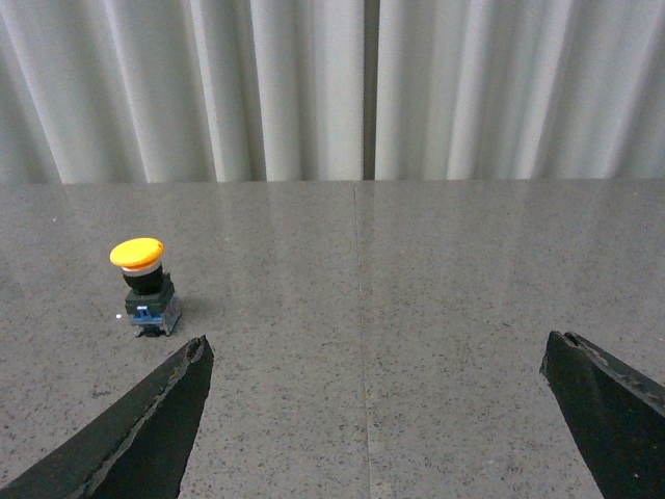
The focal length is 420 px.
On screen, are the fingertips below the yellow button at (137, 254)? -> Yes.
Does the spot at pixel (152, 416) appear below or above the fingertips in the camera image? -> Below.
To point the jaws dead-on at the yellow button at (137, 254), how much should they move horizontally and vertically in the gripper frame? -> 0.157 meters to the left and 0.087 meters down.
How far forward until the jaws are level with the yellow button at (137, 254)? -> 0.194 meters.
